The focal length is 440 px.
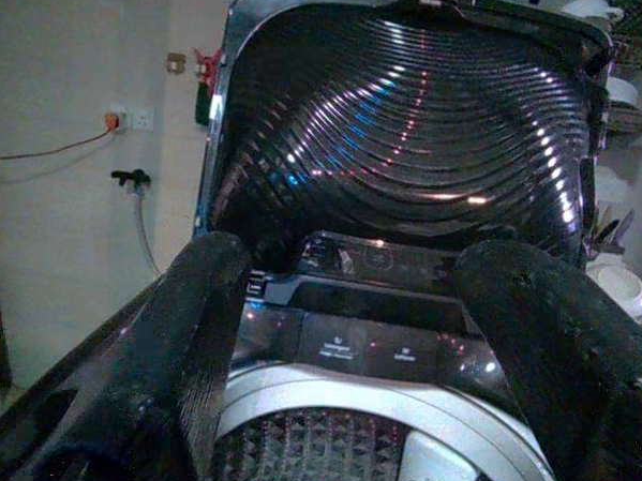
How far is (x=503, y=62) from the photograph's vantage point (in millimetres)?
470

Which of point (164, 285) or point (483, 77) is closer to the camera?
point (164, 285)

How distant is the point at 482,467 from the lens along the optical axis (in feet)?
1.57

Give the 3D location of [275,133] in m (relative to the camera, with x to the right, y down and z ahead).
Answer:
(-0.047, -0.112, 0.450)

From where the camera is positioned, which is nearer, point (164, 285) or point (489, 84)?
point (164, 285)

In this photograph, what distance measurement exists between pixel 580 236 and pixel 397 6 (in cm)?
31.5

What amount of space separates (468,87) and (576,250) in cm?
21.2

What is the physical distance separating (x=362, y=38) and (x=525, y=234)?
275 millimetres

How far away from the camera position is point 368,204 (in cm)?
45.0

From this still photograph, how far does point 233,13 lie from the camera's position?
0.45 m

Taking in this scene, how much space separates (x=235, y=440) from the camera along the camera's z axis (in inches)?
21.33

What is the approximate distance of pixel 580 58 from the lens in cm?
46.3

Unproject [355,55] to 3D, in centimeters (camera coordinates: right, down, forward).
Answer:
(3.7, -20.1, 46.6)

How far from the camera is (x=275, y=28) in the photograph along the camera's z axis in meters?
0.46

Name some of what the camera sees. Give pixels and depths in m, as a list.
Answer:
- control panel [379,349]: 0.463 m

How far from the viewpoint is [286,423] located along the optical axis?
0.53 m

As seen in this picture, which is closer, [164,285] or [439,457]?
[164,285]

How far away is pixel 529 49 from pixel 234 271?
1.658ft
